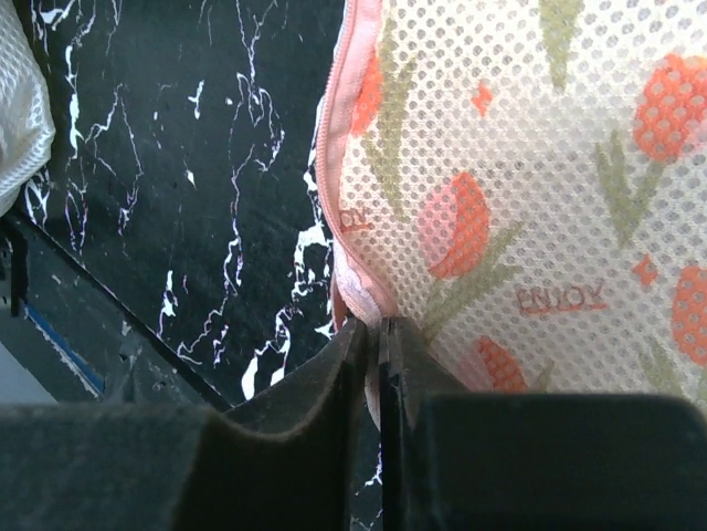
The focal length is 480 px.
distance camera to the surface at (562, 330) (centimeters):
11.7
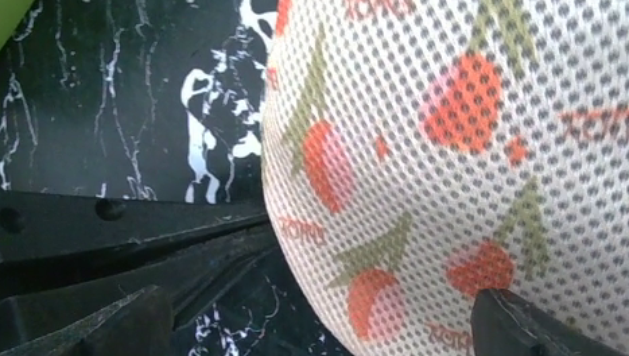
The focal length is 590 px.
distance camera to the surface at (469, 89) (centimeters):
13.4
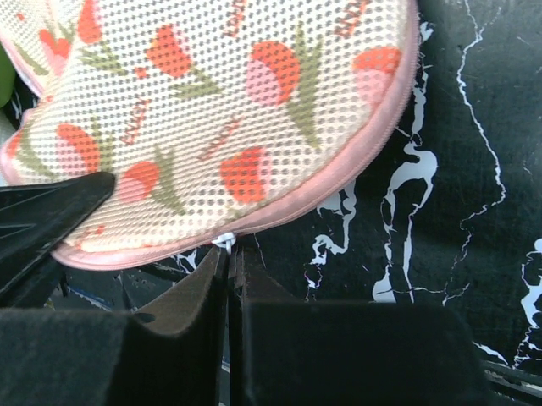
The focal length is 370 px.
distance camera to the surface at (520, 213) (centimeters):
16.2
